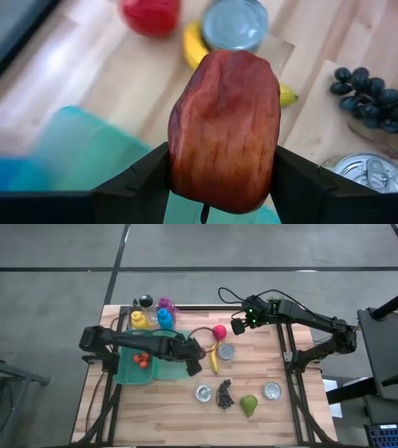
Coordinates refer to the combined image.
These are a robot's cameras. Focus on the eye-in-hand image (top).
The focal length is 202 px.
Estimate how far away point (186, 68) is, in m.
0.285
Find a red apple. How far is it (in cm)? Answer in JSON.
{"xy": [224, 131], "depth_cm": 8.3}
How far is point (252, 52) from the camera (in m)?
0.265
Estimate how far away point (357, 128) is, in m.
0.250
